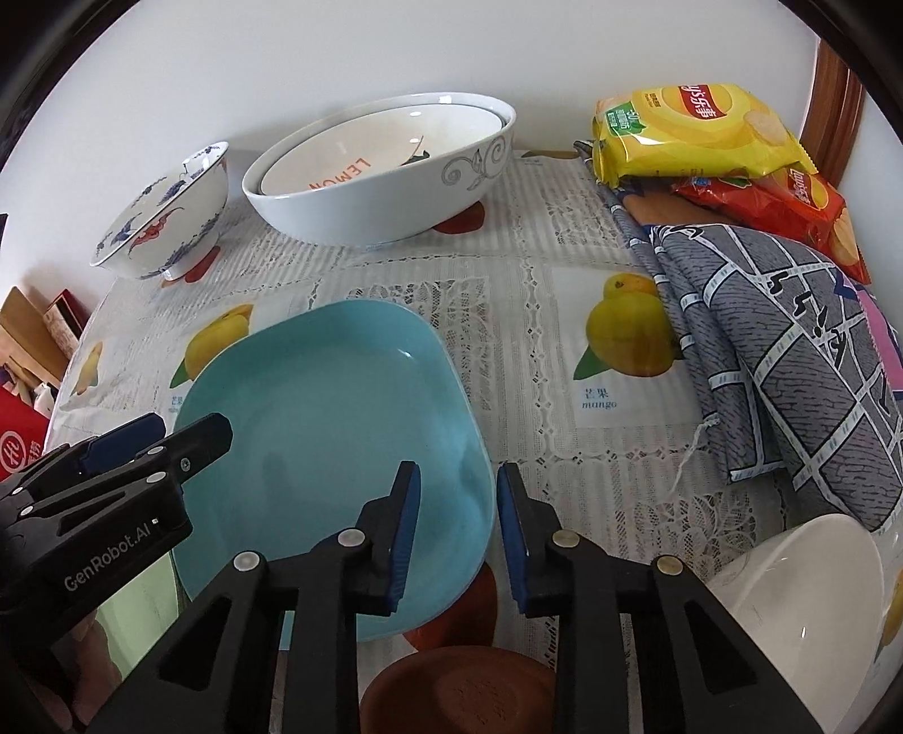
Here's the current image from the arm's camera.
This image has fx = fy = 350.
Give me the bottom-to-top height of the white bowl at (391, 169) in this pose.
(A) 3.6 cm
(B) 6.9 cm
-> B
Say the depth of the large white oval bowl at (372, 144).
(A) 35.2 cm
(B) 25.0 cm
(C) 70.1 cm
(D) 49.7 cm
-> B
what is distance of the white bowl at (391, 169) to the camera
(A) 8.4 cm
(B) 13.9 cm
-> B
